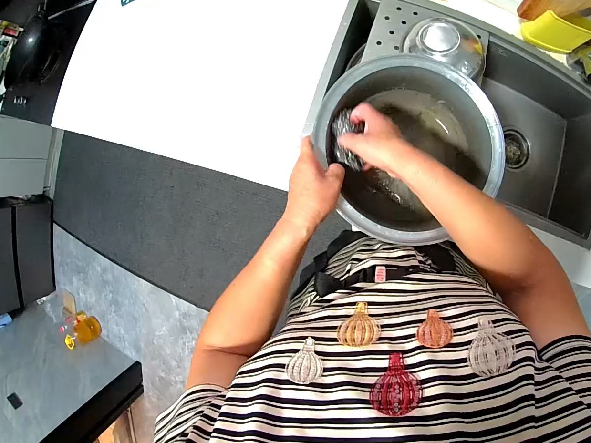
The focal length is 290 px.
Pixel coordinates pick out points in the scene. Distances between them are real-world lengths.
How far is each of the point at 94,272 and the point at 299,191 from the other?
212.0 cm

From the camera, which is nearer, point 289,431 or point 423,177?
point 289,431

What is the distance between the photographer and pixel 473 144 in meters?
0.406

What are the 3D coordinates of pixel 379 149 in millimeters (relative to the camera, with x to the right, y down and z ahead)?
(101, -89, 342)

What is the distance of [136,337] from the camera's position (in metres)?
1.775

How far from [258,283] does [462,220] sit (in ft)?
0.833

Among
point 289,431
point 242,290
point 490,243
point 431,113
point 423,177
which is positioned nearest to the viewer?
point 289,431

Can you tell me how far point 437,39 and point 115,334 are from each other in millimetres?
2472

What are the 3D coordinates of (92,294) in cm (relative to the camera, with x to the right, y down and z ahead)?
(-160.7, 54.4, 183.5)

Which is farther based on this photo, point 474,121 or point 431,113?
point 431,113

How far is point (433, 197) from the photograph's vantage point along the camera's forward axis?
32.0 centimetres

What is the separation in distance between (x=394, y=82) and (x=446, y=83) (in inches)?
3.35

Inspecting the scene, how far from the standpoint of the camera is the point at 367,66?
0.372 metres

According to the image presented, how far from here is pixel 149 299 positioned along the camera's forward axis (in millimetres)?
1700

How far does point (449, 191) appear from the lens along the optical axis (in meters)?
0.297

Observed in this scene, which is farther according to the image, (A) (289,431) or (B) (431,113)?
(B) (431,113)

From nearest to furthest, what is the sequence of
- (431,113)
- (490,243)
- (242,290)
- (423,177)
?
1. (490,243)
2. (423,177)
3. (242,290)
4. (431,113)

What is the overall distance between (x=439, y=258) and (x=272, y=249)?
21.5cm

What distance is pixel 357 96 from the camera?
435mm

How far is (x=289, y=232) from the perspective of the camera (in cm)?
35.5

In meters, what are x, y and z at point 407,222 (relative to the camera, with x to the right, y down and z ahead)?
(0.184, 0.002, 0.459)

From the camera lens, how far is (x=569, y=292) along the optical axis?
19.6cm

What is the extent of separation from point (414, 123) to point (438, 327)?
391mm
